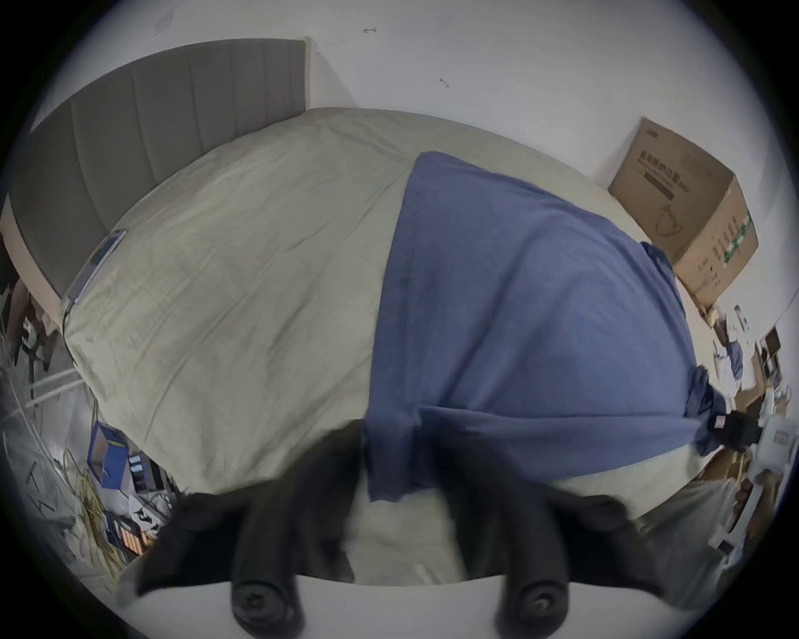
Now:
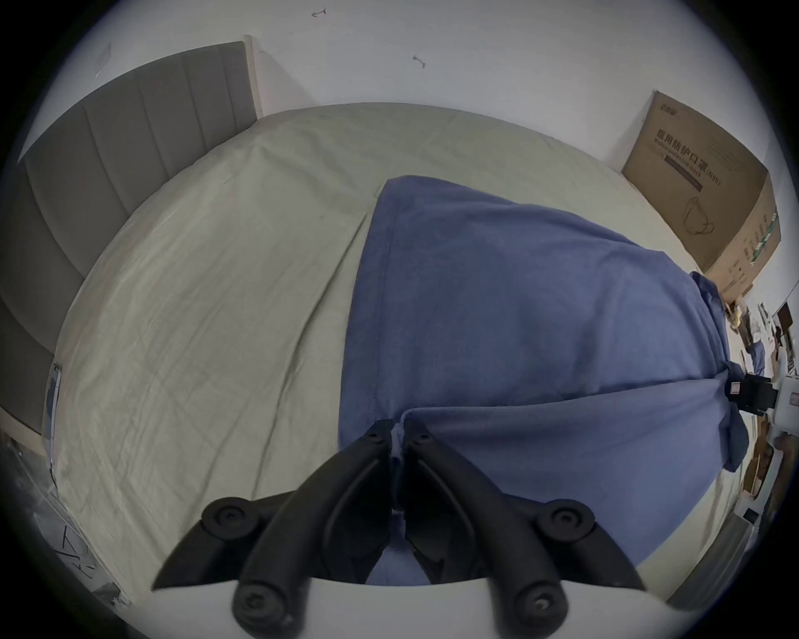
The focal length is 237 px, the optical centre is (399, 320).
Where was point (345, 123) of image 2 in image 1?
[385, 121]
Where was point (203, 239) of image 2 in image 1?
[306, 159]
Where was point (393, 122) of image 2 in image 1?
[420, 126]
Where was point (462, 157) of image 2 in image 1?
[465, 151]
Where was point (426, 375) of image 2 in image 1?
[440, 209]
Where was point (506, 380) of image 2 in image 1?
[478, 220]
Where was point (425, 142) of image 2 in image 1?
[442, 141]
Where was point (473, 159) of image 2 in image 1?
[473, 153]
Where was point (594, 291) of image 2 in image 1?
[535, 211]
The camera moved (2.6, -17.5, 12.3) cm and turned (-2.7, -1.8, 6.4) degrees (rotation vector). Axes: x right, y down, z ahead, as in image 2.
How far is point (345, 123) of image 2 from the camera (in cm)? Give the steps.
Match in image 1: (385, 121)
Lens distortion: too large to triangulate
Depth ≈ 37.9 cm
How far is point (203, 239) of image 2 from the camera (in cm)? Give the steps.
Match in image 1: (306, 159)
Lens distortion: too large to triangulate
Depth ≈ 17.3 cm
